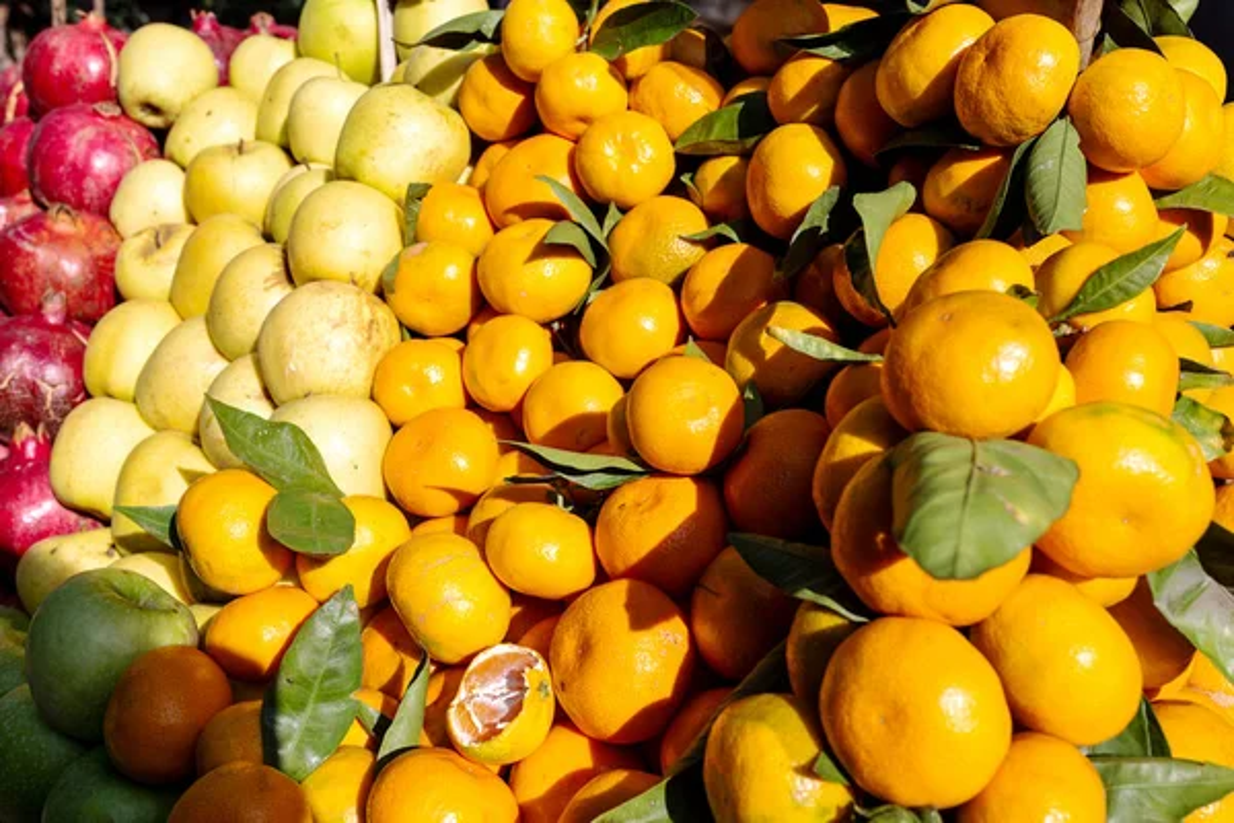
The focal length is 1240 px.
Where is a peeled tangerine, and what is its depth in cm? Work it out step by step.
Position in the image: (502, 706)
Opposite edges: (478, 762), (527, 649)
Size in the image = √((527 − 478)² + (762 − 649)²) = 123 px
Actual size ≈ 5.0 cm
Distance from the camera = focal length × actual size ÷ size in the image = 1240 × 5.0 ÷ 123 = 50.4 cm
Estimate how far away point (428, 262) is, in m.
0.692
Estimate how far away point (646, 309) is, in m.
0.609
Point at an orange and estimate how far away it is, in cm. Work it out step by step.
Position in the image: (914, 712)
Opposite edges: (846, 640), (984, 786)
Size in the image = √((984 − 846)² + (786 − 640)²) = 201 px
Actual size ≈ 6.2 cm
Distance from the camera = focal length × actual size ÷ size in the image = 1240 × 6.2 ÷ 201 = 38.2 cm
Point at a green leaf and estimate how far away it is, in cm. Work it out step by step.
Position in the image: (313, 690)
Opposite edges: (286, 774), (348, 585)
Size in the image = √((348 − 286)² + (774 − 585)²) = 199 px
Actual size ≈ 8.5 cm
Distance from the camera = focal length × actual size ÷ size in the image = 1240 × 8.5 ÷ 199 = 53.0 cm
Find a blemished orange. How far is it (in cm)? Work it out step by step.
Position in the image: (899, 568)
Opposite edges: (836, 513), (990, 614)
Size in the image = √((990 − 836)² + (614 − 513)²) = 184 px
Actual size ≈ 5.9 cm
Distance from the camera = focal length × actual size ÷ size in the image = 1240 × 5.9 ÷ 184 = 39.8 cm
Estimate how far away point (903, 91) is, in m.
0.538
